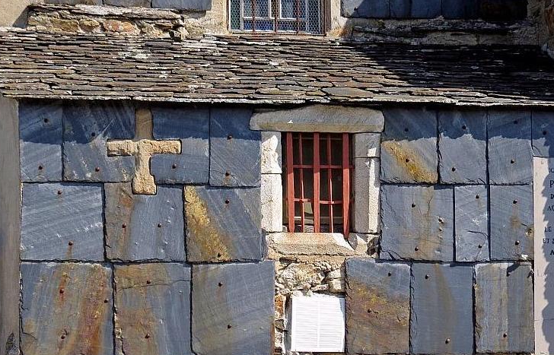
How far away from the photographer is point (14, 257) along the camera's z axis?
663cm

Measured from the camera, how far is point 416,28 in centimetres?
810

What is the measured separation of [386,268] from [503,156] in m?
1.27

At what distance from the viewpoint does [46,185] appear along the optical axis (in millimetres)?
6456

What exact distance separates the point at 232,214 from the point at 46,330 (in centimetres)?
157

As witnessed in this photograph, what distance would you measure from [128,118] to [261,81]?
1.05 m

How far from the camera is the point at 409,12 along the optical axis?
26.7 feet

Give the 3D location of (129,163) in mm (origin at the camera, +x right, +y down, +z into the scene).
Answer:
(-1081, -106, 6536)

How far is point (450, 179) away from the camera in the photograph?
6.80 meters

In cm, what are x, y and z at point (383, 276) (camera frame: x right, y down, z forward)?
(82, 75, 672)

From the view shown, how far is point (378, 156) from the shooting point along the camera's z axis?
6.78 meters

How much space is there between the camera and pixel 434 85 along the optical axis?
694cm

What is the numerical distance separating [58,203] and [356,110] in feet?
7.58

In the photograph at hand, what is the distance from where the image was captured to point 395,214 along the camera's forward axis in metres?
6.78

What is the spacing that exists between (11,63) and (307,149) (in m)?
2.34

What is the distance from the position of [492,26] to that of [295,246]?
119 inches

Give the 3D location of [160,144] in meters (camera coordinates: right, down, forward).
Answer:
(-0.86, -0.25, 6.57)

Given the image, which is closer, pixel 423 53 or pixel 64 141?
pixel 64 141

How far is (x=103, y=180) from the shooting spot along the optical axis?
6496 mm

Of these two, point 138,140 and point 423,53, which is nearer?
point 138,140
